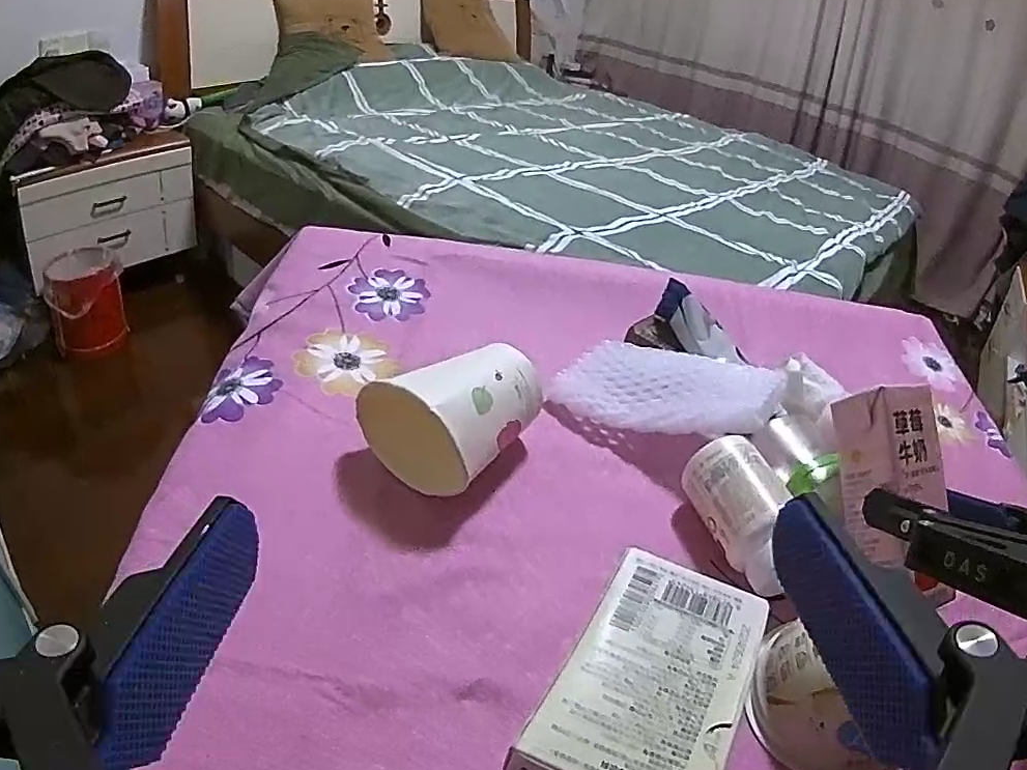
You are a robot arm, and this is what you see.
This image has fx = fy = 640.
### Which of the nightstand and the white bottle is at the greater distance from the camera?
the nightstand

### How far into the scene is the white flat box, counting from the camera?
215 mm

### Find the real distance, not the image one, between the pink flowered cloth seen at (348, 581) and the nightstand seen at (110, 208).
1854 mm

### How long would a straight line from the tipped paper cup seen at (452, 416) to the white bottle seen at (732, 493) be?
152 mm

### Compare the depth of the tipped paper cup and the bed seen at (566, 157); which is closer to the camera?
the tipped paper cup

